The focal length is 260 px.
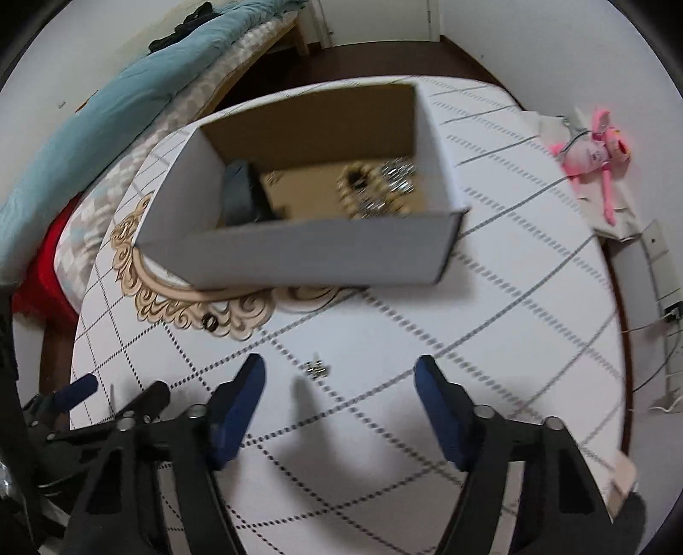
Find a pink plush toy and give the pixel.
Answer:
[593, 154]

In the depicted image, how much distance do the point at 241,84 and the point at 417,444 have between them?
2.07 m

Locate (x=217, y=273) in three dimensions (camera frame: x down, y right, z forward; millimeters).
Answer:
(-11, -78, 154)

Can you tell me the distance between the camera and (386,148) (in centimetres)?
18.9

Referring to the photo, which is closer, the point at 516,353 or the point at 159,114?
the point at 516,353

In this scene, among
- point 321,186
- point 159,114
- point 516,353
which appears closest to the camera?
point 516,353

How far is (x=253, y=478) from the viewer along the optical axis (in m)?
0.13

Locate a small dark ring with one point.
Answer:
[209,322]

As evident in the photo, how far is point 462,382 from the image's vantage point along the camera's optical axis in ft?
0.43

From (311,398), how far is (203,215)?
0.527ft

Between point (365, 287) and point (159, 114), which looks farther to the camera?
point (159, 114)

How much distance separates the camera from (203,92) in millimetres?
457

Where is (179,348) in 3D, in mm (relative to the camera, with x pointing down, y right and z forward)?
(44, -122, 171)

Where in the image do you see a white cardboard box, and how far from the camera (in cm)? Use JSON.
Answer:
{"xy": [316, 252], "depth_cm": 12.5}

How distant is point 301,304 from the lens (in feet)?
0.55

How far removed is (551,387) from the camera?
0.375 ft

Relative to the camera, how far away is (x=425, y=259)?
4.92 inches

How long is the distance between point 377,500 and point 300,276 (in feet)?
0.46

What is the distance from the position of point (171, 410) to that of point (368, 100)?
268 mm

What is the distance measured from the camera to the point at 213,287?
7.00 inches
